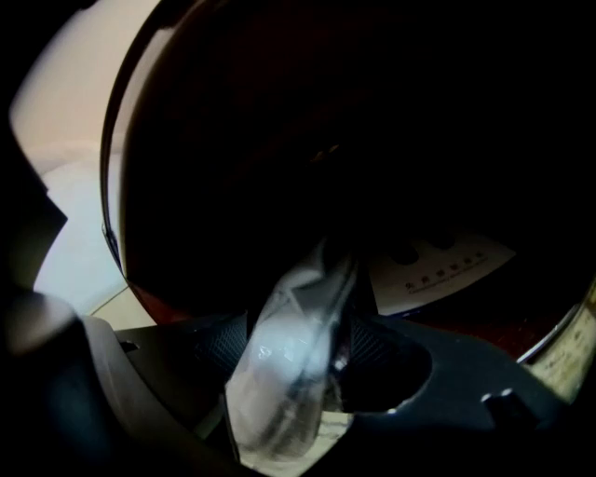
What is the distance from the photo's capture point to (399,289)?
14.4 cm

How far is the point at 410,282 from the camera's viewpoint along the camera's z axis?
0.470ft

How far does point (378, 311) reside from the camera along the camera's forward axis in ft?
0.44

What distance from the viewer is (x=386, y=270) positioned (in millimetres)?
184

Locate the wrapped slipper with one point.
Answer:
(279, 401)

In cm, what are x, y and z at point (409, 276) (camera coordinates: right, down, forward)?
(14.3, 4.4, 15.2)

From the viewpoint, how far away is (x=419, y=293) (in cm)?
12.3

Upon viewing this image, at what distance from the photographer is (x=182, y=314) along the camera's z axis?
0.15 meters

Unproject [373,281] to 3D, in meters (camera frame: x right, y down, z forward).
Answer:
(0.105, 0.055, 0.178)

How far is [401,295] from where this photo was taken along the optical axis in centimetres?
13.5

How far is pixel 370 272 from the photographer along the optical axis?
19.8 cm
